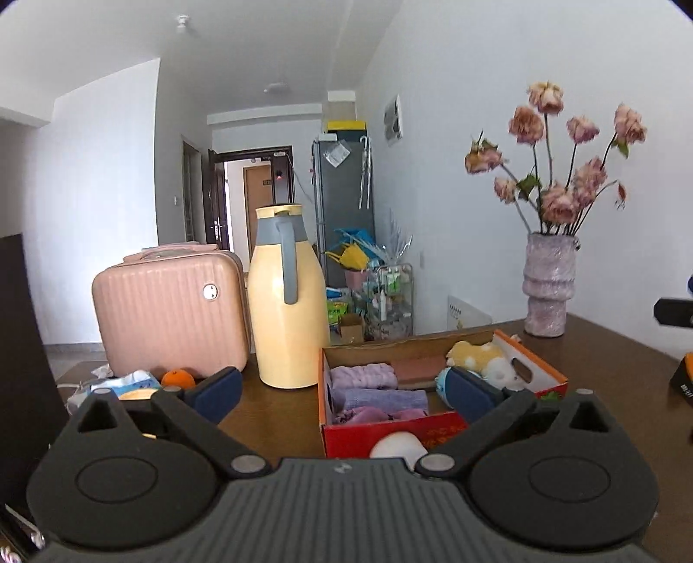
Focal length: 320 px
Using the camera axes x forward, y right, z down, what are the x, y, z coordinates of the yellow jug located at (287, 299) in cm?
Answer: (49.6, -8.9, 1.7)
